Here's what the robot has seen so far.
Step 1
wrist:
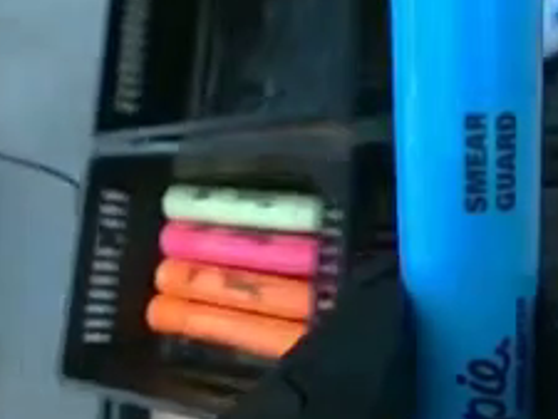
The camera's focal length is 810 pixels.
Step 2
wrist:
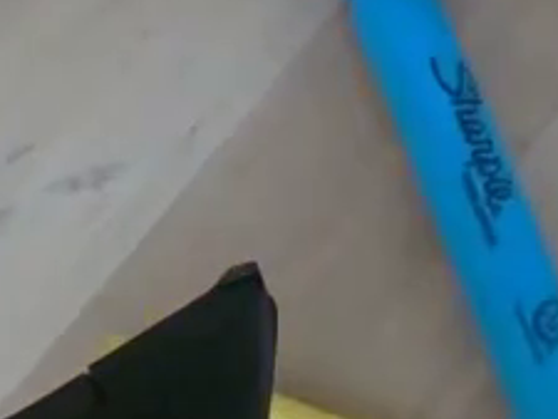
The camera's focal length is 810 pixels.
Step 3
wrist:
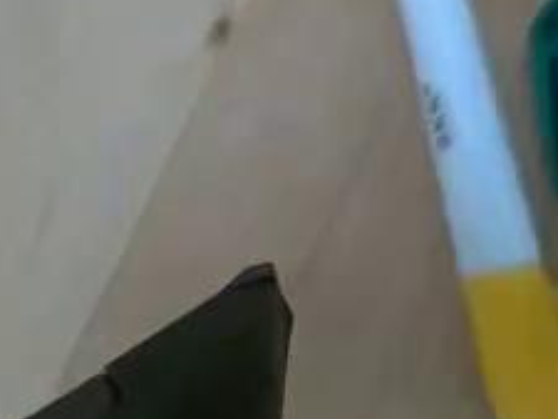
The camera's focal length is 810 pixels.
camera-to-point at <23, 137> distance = 135 millimetres
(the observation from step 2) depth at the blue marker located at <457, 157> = 141 millimetres
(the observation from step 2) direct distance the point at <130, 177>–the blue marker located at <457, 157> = 64 millimetres
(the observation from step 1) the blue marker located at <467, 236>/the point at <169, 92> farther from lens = the point at <169, 92>
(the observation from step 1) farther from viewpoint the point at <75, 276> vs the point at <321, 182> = the point at <75, 276>
